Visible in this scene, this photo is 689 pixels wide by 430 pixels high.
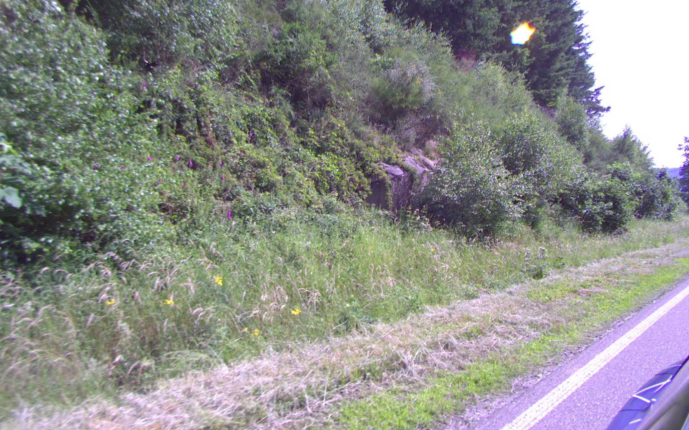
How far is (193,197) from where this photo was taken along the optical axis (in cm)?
658

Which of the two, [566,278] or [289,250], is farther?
[566,278]

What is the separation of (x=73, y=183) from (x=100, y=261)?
1.18m

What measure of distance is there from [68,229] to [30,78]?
69.0 inches

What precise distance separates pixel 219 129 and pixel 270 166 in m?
1.31

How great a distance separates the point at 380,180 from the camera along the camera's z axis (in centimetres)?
1011

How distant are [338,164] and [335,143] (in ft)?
2.84

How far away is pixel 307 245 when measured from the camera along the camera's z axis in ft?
21.8

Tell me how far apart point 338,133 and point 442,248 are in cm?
427

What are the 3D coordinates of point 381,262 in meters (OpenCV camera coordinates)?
(0.72, 0.89, 7.38)

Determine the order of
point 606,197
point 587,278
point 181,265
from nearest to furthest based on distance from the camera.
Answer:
1. point 181,265
2. point 587,278
3. point 606,197

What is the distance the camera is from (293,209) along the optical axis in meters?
7.79

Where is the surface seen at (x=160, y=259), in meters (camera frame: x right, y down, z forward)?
(-2.26, 0.53, 4.67)

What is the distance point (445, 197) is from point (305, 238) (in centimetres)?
557

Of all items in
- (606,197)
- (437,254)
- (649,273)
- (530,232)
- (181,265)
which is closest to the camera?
(181,265)

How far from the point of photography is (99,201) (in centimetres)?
519

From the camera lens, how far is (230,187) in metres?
7.39

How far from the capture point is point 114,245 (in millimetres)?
4760

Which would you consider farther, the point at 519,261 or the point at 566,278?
the point at 519,261

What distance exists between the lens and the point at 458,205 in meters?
10.8

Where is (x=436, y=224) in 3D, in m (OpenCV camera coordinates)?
(2.52, 0.25, 10.55)

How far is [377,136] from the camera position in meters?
11.3

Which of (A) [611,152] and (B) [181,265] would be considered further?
(A) [611,152]
